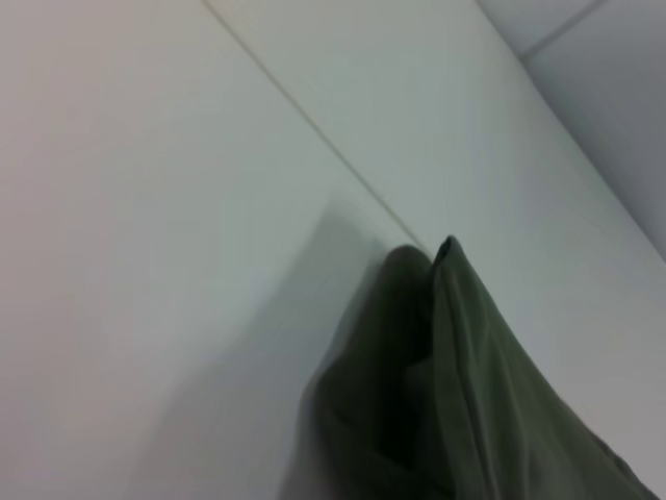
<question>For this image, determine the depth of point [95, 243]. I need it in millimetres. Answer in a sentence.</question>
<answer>Point [95, 243] sits 187 millimetres from the camera.</answer>
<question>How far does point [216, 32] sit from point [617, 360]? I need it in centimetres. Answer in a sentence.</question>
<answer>The distance of point [617, 360] from point [216, 32] is about 39.5 centimetres.</answer>
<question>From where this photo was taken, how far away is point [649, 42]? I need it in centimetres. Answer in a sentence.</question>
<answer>Point [649, 42] lies at roughly 78.7 centimetres from the camera.</answer>
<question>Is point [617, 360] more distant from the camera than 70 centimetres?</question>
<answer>No.</answer>
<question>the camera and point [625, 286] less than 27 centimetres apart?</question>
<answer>No.</answer>
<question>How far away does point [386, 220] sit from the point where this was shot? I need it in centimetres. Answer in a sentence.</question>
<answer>The z-distance from the camera to point [386, 220] is 33.7 centimetres.</answer>
